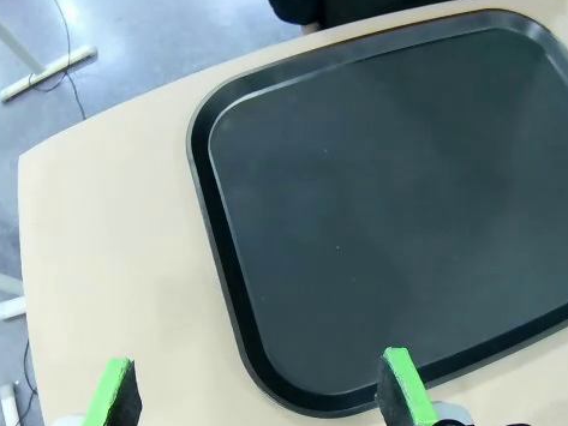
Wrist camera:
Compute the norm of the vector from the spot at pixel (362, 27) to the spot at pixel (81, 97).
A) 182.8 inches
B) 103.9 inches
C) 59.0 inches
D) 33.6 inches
C

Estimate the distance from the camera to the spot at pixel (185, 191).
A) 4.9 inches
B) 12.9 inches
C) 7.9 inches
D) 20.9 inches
B

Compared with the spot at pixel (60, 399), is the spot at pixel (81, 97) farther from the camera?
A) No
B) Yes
B

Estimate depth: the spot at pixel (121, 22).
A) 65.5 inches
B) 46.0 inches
A

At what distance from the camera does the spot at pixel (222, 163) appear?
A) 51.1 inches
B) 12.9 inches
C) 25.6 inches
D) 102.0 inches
B

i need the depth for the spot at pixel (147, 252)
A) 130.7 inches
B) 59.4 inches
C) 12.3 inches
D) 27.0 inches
C

